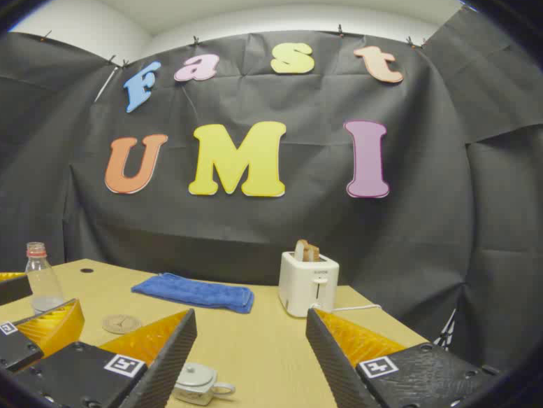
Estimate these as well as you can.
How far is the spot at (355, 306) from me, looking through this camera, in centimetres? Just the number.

55.6

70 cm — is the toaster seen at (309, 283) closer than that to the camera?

yes

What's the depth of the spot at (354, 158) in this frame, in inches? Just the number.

27.4

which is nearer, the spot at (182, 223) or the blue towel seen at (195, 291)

blue towel seen at (195, 291)

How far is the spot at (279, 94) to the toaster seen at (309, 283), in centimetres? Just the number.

78.9

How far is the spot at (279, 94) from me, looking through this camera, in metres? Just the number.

0.810

